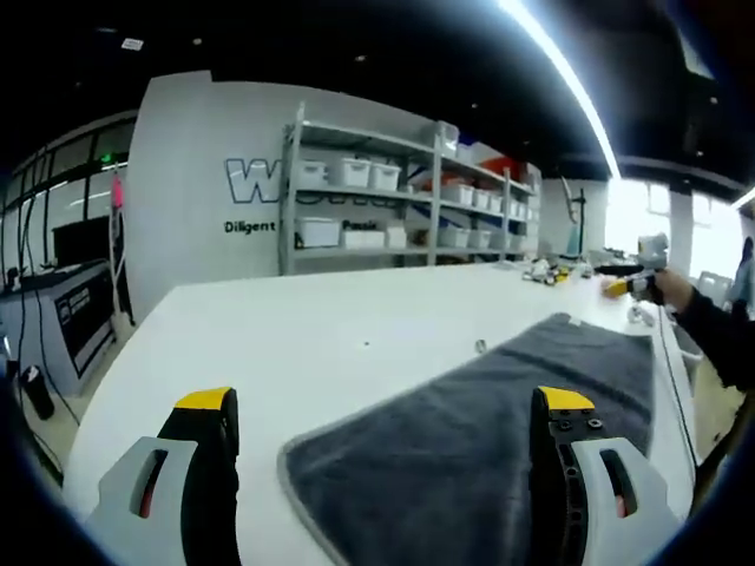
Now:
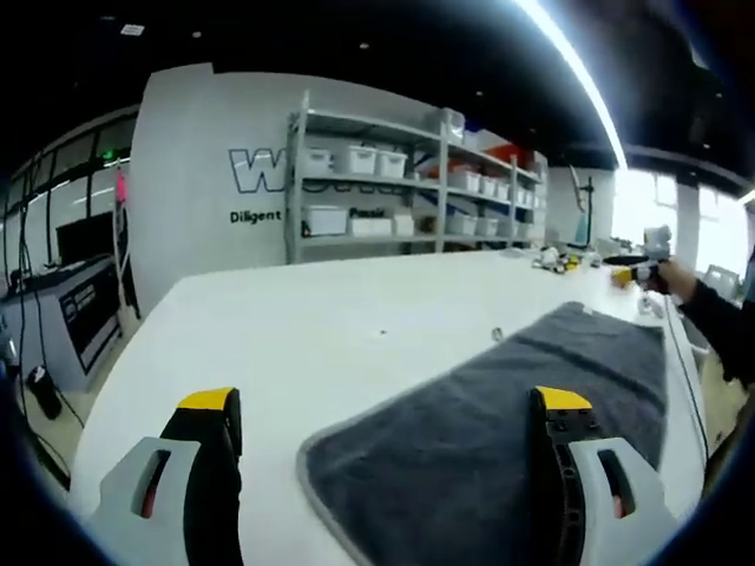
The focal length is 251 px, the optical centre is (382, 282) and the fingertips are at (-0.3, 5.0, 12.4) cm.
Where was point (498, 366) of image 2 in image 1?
[479, 377]
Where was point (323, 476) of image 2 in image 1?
[302, 477]
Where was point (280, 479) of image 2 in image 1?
[263, 480]
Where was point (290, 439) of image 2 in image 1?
[272, 441]
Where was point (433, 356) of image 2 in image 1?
[415, 367]
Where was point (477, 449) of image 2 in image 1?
[451, 457]
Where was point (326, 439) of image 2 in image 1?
[306, 443]
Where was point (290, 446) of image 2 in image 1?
[272, 448]
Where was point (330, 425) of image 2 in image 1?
[311, 429]
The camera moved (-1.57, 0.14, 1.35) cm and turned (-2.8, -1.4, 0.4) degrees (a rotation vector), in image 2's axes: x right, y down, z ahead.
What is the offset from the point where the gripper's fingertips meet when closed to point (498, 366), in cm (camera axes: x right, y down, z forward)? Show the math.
In image 1: (479, 377)
Lens distortion: too large to triangulate
Estimated depth ≈ 31.0 cm
Right of the camera ≈ 16.3 cm
Down from the camera ≈ 11.7 cm
Offset = (right, down, depth) - fingertips = (16.3, 11.7, 31.0) - (-0.3, 5.0, 12.4) = (16.6, 6.7, 18.6) cm
Would closing now pinch that exact spot? no
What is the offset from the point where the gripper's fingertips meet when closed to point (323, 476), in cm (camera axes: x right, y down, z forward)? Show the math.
In image 1: (302, 477)
Lens distortion: too large to triangulate
Estimated depth ≈ 15.1 cm
Right of the camera ≈ -4.6 cm
Down from the camera ≈ 15.5 cm
Offset = (right, down, depth) - fingertips = (-4.6, 15.5, 15.1) - (-0.3, 5.0, 12.4) = (-4.3, 10.5, 2.7) cm
Would closing now pinch that exact spot? no
